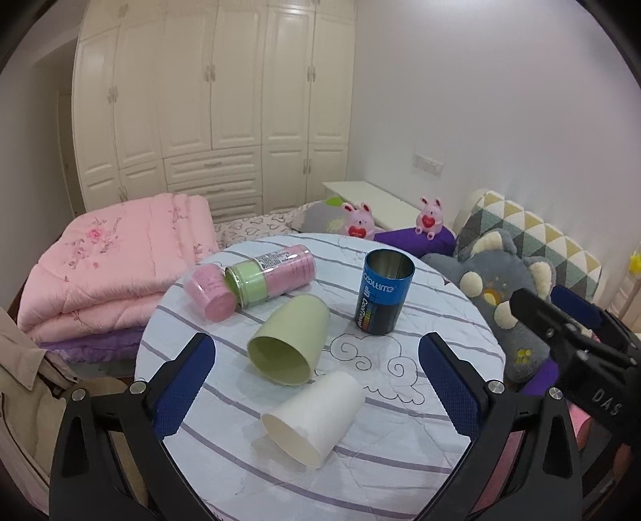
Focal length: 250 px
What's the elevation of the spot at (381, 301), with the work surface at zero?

about 0.065 meters

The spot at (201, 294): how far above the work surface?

about 0.045 meters

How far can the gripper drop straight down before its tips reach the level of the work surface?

about 0.166 meters

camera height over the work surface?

about 0.267 meters

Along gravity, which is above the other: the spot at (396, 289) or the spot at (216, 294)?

the spot at (396, 289)

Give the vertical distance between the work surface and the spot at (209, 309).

about 0.030 meters

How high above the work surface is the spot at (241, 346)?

about 0.000 meters

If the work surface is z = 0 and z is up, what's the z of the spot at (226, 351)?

about 0.000 meters

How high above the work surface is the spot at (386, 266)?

about 0.084 meters

